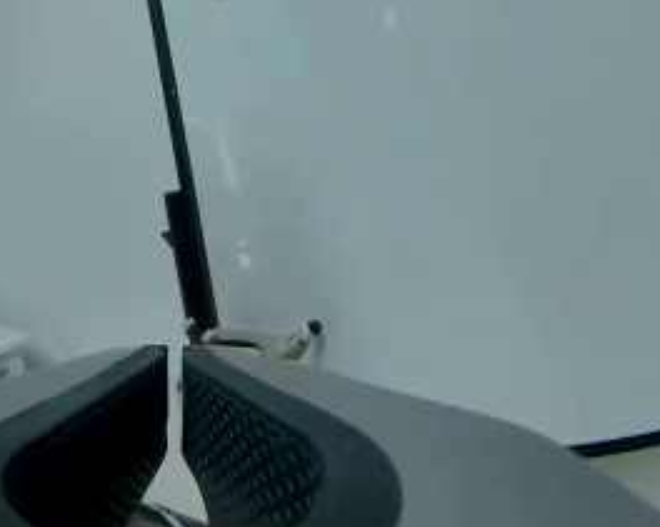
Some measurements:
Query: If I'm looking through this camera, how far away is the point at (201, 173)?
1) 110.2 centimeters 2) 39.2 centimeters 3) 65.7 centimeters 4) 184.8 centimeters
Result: 2
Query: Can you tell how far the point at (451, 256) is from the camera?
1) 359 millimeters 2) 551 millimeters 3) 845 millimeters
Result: 1
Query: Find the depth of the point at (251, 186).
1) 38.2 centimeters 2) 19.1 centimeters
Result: 1
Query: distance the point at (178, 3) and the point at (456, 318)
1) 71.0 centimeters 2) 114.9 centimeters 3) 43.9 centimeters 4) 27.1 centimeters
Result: 3
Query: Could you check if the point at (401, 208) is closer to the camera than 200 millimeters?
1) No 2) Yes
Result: 1
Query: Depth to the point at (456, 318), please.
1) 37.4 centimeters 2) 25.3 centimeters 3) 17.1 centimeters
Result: 1
